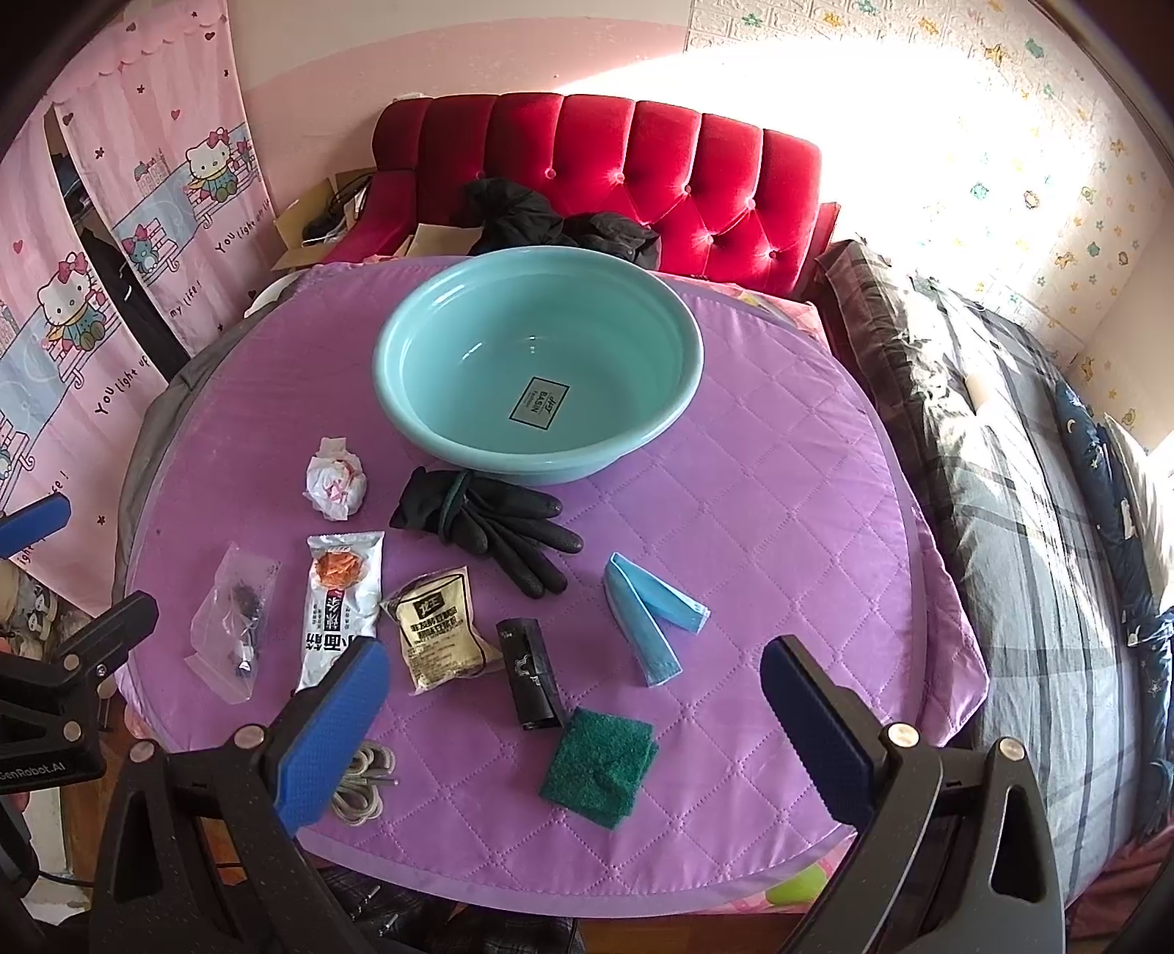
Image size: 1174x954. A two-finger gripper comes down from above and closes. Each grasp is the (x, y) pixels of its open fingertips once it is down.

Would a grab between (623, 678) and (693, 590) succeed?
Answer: Yes

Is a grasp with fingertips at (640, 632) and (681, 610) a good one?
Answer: No

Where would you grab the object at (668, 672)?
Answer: [[613, 644], [694, 592]]

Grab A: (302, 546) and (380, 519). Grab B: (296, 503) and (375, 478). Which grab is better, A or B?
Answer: B

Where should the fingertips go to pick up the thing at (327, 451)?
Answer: [[302, 492], [371, 471]]

